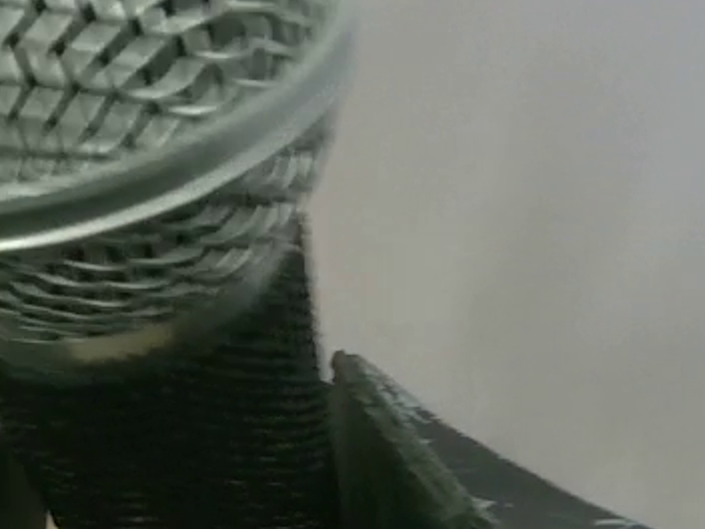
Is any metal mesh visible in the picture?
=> Yes, there is silvery metal mesh in view.
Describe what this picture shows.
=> A close-up of a microphone with a silvery mesh head and a dark body, next to a dark pointed piece and against a plain pale background.
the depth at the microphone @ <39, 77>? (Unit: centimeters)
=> About 6.0 centimetres
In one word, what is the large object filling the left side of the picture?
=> Microphone
